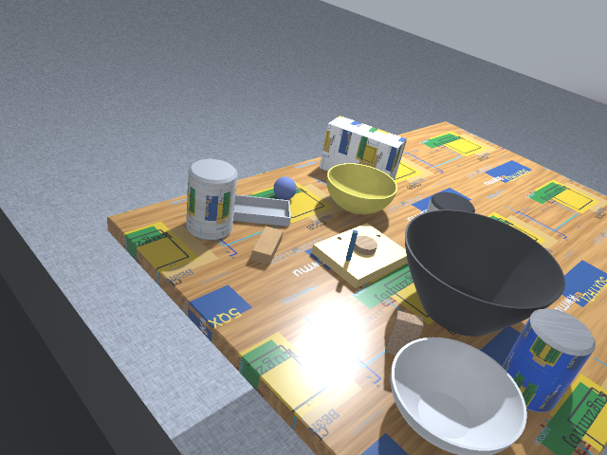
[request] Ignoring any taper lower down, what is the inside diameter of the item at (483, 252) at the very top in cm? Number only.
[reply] 21.6
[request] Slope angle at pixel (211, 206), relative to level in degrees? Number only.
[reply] 90
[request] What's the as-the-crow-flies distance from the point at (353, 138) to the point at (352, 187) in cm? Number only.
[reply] 9.9
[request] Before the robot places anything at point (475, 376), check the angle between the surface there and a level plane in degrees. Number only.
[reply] 48
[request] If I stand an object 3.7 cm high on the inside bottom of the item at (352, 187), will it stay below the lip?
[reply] yes
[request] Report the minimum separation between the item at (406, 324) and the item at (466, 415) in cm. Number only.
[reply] 1.0
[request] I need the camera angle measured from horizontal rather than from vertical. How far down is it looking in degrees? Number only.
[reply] 33
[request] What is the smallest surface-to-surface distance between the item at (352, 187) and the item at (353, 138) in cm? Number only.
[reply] 2.7
